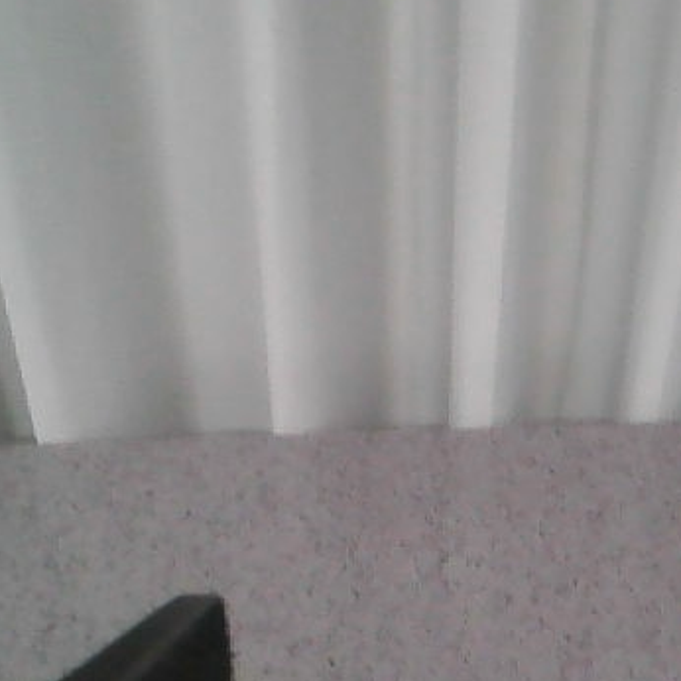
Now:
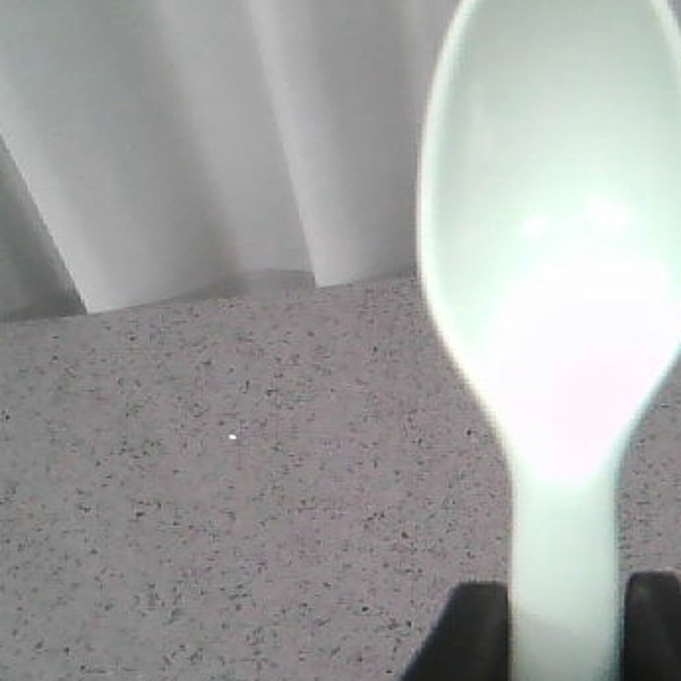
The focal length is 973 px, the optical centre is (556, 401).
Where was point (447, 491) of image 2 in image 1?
[381, 623]
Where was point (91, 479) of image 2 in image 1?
[7, 590]
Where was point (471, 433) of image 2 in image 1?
[411, 571]
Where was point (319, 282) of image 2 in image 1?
[276, 429]
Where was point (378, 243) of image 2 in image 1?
[339, 398]
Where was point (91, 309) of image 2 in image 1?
[41, 439]
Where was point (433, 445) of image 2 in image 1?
[371, 580]
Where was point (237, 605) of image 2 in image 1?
out of view
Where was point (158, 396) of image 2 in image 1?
[93, 519]
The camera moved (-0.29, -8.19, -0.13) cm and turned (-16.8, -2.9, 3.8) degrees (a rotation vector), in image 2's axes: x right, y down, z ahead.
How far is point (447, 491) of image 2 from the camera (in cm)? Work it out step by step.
In image 1: (381, 623)
Lens distortion: small
With the camera's turn undone = (381, 623) rotated by (16.8, 2.9, -3.8) degrees = (441, 343)
Disparity in y = 343 - 491 = -148 px
Pixels from centre = 343 - 401 = -58 px
Depth = (focal length × move down - pixels from centre × move ahead) / disparity = (973 × (-8.19) - (-58) × (-0.13)) / (-148) = (-7968.87 - 7.54) / (-148) = -7976.41 / (-148) = 53.9 cm
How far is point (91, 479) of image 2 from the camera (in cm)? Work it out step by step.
In image 1: (7, 590)
Lens distortion: too large to triangulate
Depth by eye ≈ 54.5 cm
